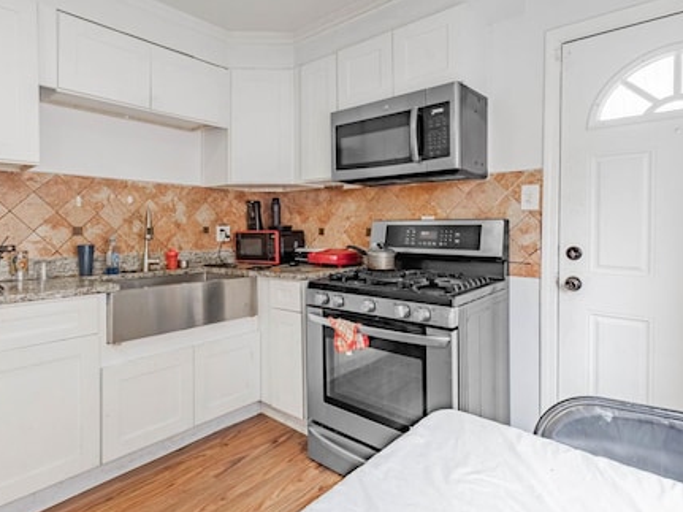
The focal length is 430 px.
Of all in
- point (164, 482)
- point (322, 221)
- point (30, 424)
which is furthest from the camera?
point (322, 221)

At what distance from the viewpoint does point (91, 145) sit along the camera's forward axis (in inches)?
91.9

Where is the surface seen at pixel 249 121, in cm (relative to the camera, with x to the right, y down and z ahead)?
(-61, -89, 273)

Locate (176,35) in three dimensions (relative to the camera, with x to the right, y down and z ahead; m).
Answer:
(-0.98, -1.30, 2.39)

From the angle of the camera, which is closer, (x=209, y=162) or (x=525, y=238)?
(x=525, y=238)

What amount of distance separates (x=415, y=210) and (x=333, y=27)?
1215 millimetres

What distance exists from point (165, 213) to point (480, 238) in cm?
193

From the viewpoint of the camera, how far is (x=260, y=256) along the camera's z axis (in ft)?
9.41

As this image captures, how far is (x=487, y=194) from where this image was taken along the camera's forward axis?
2327 mm

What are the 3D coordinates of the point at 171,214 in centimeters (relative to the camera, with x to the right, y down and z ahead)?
(-113, -28, 274)

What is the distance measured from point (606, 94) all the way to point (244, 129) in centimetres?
196

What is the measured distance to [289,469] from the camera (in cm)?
212

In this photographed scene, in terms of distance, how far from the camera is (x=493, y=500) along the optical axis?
2.28 ft

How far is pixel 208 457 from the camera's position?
219 cm

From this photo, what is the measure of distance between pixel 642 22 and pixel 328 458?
7.91 ft

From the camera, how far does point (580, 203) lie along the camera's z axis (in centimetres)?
206

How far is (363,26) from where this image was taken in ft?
7.94

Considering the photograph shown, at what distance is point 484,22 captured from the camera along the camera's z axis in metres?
2.20

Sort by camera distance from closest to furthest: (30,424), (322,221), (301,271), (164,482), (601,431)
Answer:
(601,431) < (30,424) < (164,482) < (301,271) < (322,221)

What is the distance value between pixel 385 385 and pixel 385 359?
123mm

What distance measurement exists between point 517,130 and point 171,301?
6.33 ft

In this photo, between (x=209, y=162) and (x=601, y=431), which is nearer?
(x=601, y=431)
